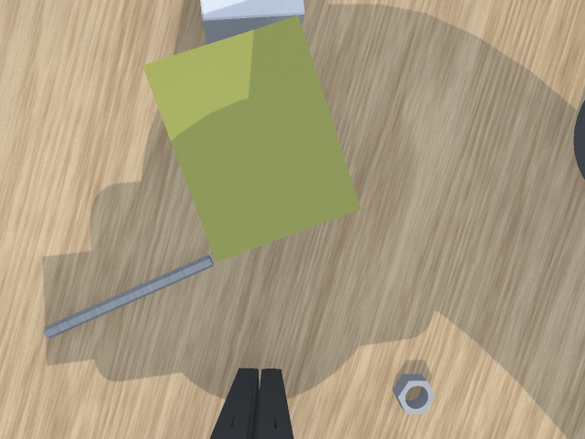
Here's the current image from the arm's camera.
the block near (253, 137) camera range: 3.7 inches
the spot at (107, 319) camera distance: 5.0 inches
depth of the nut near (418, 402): 5.4 inches
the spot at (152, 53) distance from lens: 4.8 inches
